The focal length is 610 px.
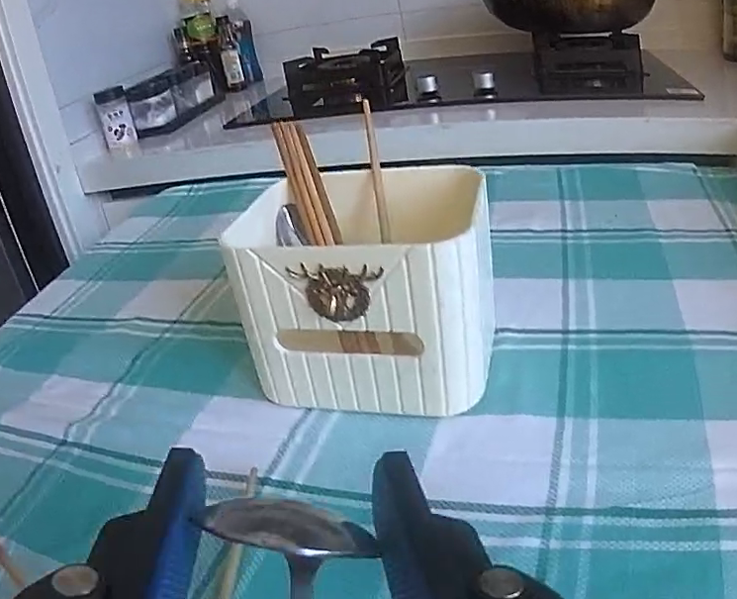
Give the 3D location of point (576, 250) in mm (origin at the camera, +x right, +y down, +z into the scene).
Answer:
(198, -46, 554)

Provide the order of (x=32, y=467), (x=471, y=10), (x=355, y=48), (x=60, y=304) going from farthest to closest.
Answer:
(x=355, y=48) > (x=471, y=10) > (x=60, y=304) > (x=32, y=467)

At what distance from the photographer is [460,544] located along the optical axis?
8.3 cm

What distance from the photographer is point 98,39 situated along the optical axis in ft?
3.19

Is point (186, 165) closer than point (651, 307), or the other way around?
point (651, 307)

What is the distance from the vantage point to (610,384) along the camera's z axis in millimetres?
389

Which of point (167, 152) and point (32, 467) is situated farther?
point (167, 152)

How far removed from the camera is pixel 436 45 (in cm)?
126.1

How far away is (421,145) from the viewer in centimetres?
79.1

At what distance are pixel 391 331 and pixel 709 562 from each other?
228 millimetres

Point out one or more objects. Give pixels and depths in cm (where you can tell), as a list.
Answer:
- box (374, 313): 35.8 cm
- metal spoon (296, 534)
- teal checked cloth (641, 459): 32.8 cm

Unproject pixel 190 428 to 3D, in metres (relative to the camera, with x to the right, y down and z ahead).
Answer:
(-0.126, 0.093, 0.415)

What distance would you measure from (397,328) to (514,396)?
0.336ft

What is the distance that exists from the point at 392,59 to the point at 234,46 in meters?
0.40

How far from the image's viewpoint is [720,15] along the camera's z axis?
105.8cm

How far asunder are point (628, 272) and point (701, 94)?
1.466 feet

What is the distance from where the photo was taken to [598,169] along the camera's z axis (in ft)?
2.32

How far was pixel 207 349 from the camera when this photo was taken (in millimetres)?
502
